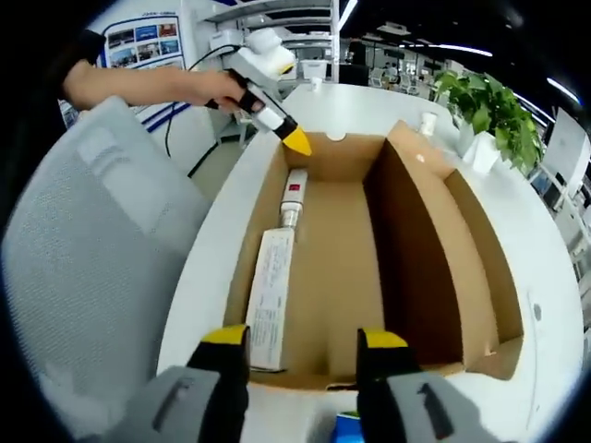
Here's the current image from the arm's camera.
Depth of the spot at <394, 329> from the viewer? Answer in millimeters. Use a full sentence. The spot at <394, 329> appears at a camera distance of 169 millimeters.
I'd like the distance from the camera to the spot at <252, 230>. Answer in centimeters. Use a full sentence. Along the camera's viewing axis, the spot at <252, 230> is 16.2 centimeters out.
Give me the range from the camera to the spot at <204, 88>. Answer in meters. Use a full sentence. The distance between the lens and the spot at <204, 88> is 0.173 meters.
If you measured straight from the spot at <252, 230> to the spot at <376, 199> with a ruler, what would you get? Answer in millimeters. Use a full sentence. In the real scene, the spot at <252, 230> and the spot at <376, 199> are separated by 194 millimeters, point to point.
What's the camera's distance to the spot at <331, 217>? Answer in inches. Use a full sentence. Along the camera's viewing axis, the spot at <331, 217> is 10.4 inches out.
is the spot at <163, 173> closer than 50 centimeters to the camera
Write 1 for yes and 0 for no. 1
